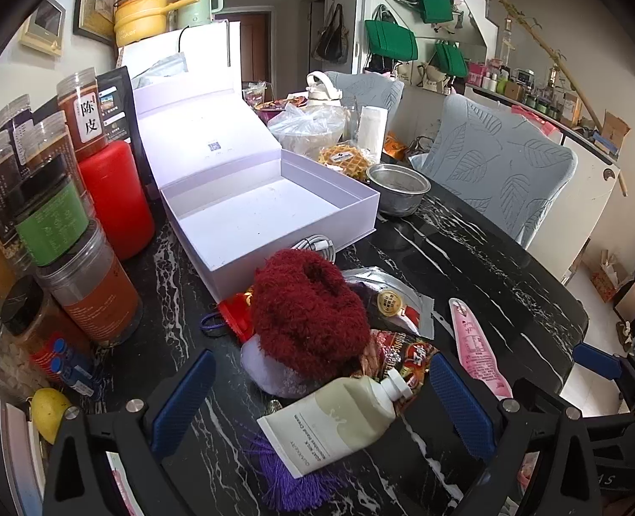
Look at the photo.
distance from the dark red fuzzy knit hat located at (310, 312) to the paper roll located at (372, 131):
0.45 m
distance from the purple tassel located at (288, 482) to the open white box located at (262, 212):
0.33 m
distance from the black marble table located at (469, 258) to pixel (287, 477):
0.33 m
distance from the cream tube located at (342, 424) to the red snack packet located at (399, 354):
0.06 m
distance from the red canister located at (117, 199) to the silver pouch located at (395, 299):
0.33 m
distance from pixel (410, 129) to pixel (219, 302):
2.50 m
